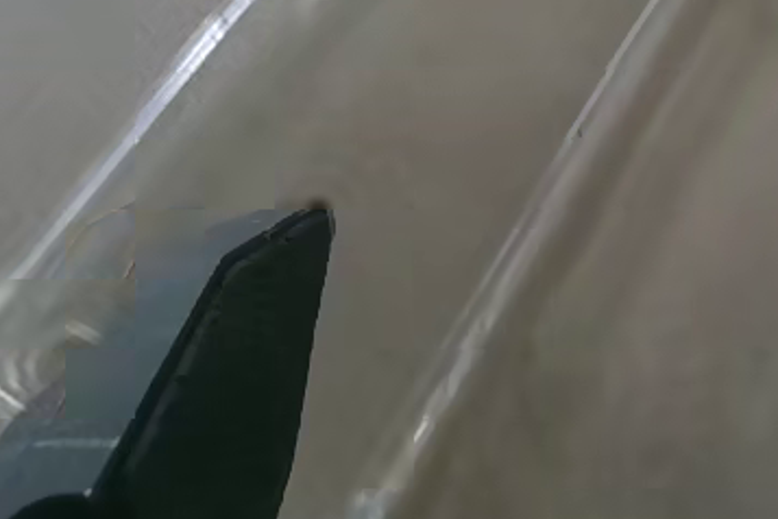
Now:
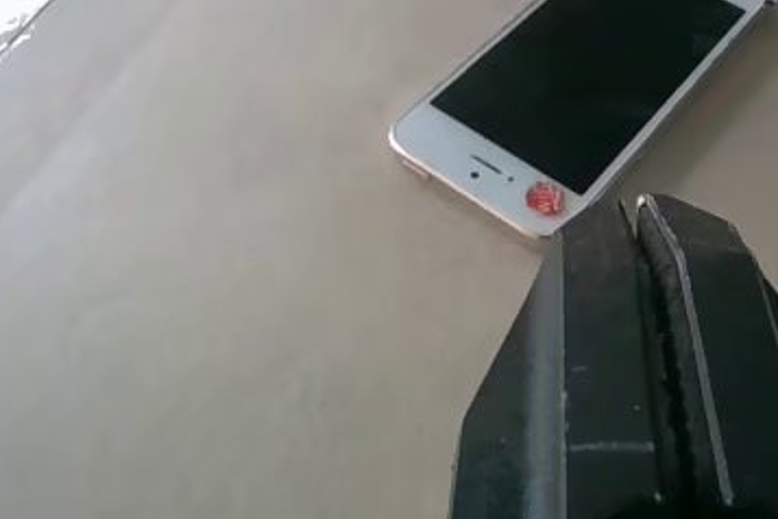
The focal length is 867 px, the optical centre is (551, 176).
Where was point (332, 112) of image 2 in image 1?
out of view
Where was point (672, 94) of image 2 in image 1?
out of view
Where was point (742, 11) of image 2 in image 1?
out of view
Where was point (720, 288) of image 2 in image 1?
on the gripper
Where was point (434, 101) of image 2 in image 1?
out of view
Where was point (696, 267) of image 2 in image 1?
on the gripper
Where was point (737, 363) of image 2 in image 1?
on the gripper
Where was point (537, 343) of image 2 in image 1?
on the gripper
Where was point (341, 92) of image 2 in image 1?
out of view
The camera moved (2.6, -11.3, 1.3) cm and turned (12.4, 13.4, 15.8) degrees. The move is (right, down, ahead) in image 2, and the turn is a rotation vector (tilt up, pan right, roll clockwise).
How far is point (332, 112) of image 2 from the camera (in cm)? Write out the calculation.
Match in image 1: out of view, so can't triangulate
Estimated depth: about 23.2 cm
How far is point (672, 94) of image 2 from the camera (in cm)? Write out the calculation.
Match in image 1: out of view, so can't triangulate
Estimated depth: about 24.0 cm
